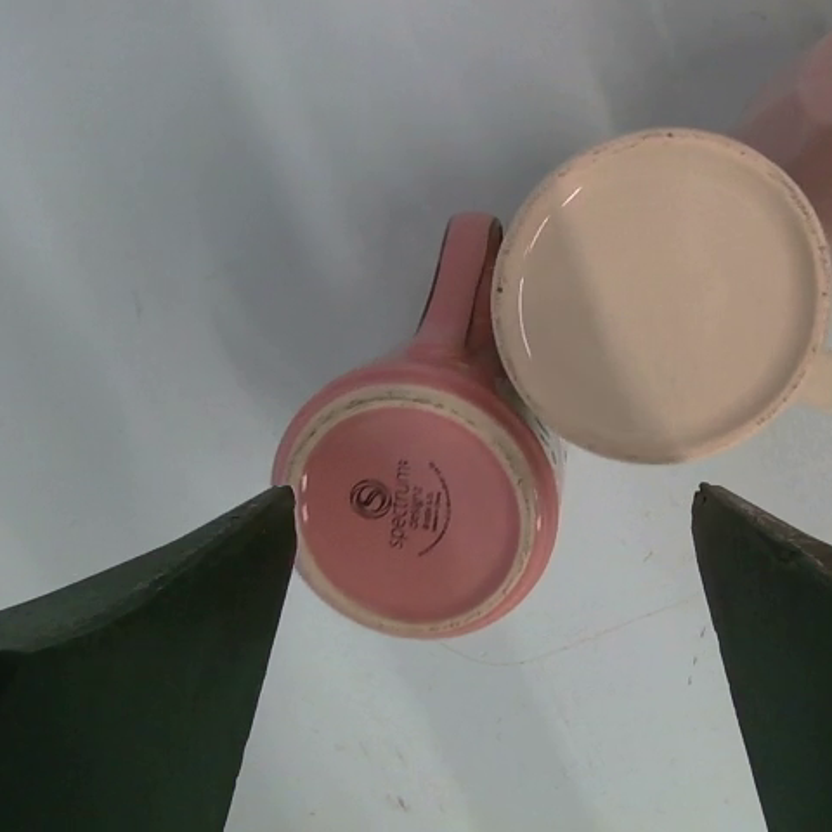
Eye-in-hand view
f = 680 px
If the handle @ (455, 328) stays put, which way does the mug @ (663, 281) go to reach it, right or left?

Left

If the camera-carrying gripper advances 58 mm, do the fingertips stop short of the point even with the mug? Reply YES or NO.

NO

